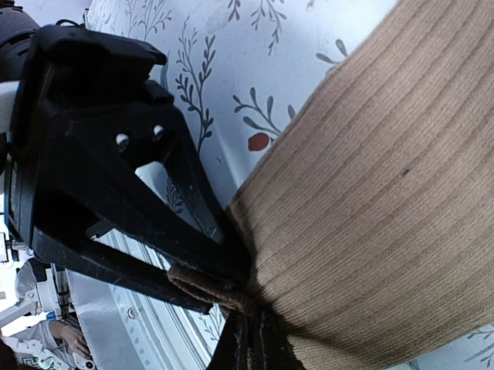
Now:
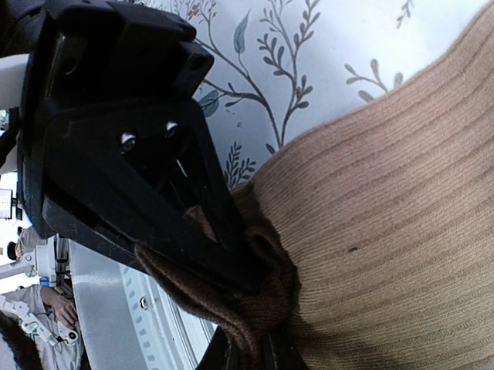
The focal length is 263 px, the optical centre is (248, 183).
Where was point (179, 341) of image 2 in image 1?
[163, 341]
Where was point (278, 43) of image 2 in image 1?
[189, 82]
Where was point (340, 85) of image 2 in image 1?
[230, 114]
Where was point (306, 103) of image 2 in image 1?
[210, 132]
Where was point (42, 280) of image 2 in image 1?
[48, 317]
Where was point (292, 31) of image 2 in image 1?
[197, 70]
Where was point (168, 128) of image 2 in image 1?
moved
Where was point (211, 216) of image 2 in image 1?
moved
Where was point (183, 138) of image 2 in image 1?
moved
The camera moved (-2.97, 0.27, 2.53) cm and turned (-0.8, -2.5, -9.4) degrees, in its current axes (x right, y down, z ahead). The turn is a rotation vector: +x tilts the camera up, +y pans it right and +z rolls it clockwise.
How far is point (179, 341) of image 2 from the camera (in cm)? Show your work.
Match in image 1: (163, 341)
Lens distortion: too large to triangulate
Depth by eye ≈ 14.2 cm
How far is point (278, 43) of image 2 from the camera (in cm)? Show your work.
Match in image 1: (189, 82)
Lens distortion: too large to triangulate
Depth by eye ≈ 10.5 cm
